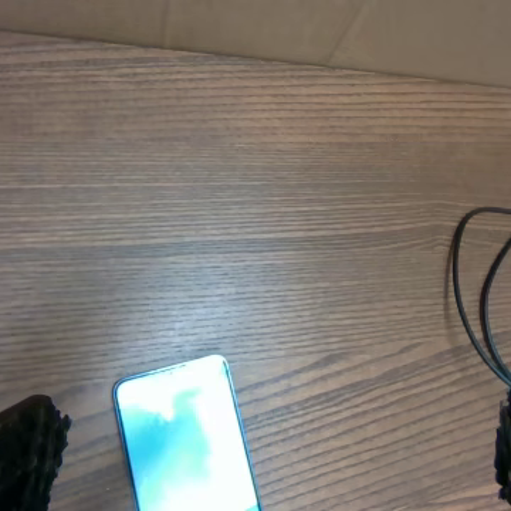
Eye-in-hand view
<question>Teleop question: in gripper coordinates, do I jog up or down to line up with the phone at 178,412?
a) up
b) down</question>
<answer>b)</answer>
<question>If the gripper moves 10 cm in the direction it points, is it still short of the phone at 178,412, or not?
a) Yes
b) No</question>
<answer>a)</answer>
